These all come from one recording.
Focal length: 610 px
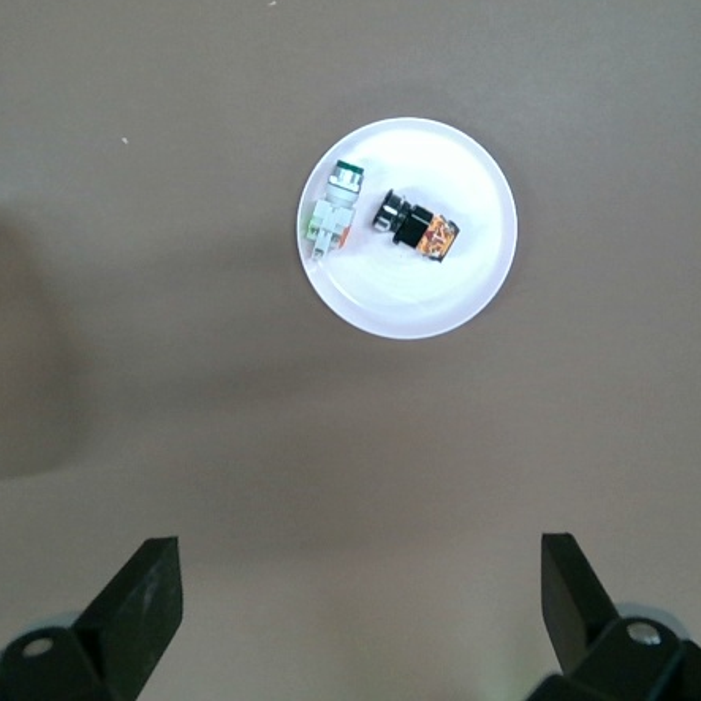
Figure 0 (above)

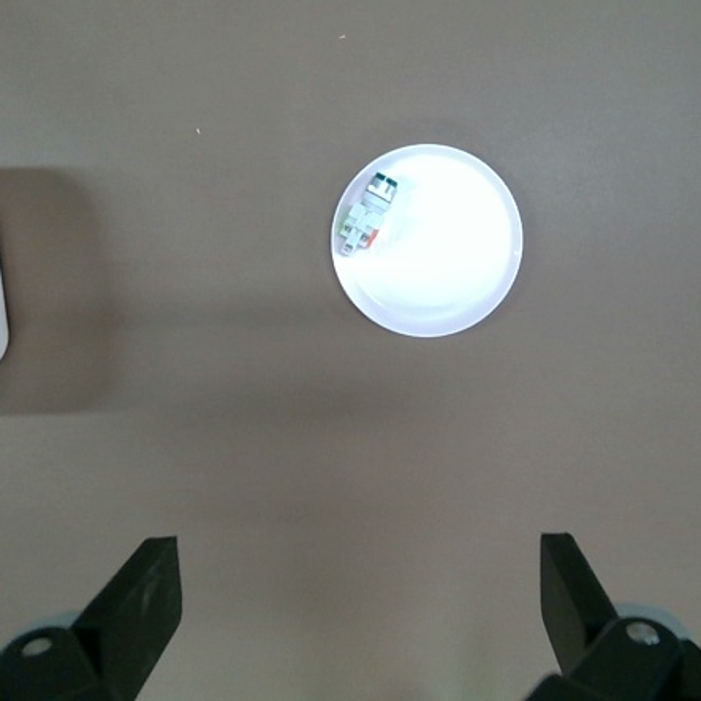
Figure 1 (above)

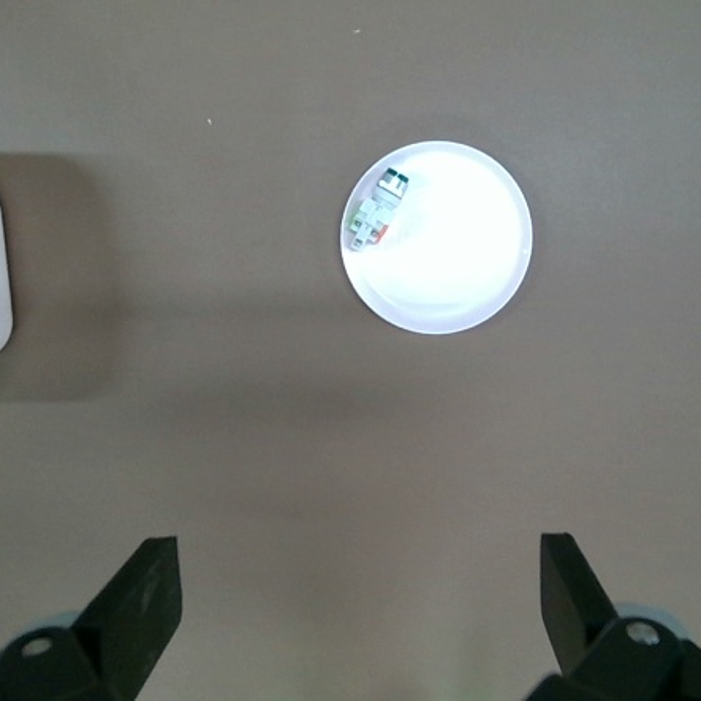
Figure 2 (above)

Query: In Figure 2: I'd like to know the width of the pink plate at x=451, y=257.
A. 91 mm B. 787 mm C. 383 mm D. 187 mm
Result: D.
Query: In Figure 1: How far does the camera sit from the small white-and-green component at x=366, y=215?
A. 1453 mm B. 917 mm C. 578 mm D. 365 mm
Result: C.
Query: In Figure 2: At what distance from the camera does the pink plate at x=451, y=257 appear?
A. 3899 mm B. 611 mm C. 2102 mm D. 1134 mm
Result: B.
